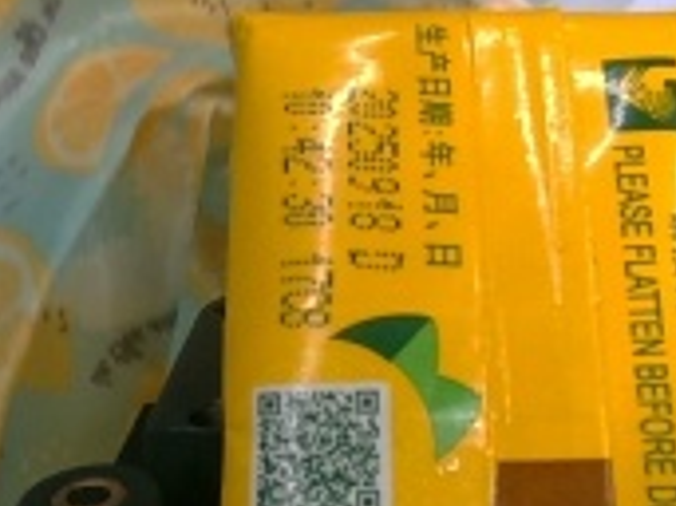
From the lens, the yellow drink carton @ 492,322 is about 71 millimeters away.
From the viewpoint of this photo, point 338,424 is 68 millimeters away.
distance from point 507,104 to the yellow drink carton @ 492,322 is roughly 21 millimeters
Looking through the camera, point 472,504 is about 65 millimeters away.
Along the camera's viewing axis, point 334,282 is 72 millimeters out.
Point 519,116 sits 79 millimeters from the camera.
